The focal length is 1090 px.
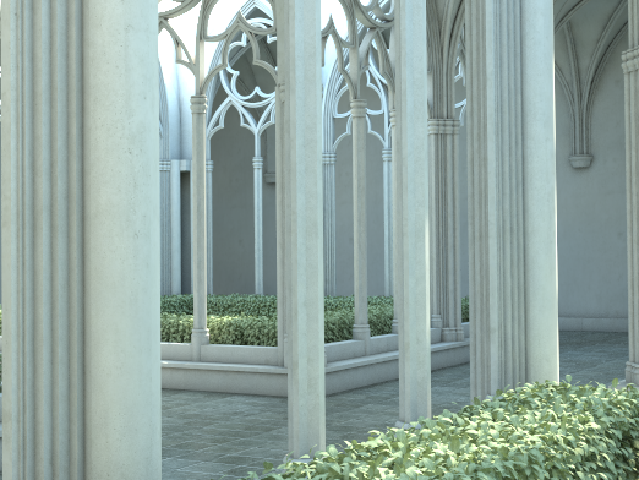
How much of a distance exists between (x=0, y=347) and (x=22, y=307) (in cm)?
1389

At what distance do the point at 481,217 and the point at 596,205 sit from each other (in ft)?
58.9

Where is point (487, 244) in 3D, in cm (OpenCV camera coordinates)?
(121, 3, 781)

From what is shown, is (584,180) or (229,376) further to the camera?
(584,180)

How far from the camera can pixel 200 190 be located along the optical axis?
15.2m

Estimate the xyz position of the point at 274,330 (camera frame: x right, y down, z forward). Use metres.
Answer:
(-0.62, 1.24, 14.99)

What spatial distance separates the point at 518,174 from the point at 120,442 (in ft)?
15.4

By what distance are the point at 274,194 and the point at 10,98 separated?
25.8 m

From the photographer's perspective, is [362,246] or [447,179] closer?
[362,246]

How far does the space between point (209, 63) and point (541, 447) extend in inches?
828

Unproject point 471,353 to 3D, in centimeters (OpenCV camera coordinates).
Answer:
(114, 85, 816)

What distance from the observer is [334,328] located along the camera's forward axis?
51.7ft

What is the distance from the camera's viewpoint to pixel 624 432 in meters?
6.58

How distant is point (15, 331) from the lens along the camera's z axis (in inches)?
149

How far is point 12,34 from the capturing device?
3790 millimetres

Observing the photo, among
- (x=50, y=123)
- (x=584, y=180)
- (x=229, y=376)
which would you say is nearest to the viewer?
(x=50, y=123)

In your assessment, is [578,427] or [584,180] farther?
[584,180]

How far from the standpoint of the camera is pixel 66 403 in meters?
3.85

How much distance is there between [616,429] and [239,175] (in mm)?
24246

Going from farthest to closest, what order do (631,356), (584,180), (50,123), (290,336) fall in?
(584,180), (631,356), (290,336), (50,123)

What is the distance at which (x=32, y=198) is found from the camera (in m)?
3.82

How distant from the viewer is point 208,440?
423 inches

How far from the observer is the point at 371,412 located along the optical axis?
1255cm
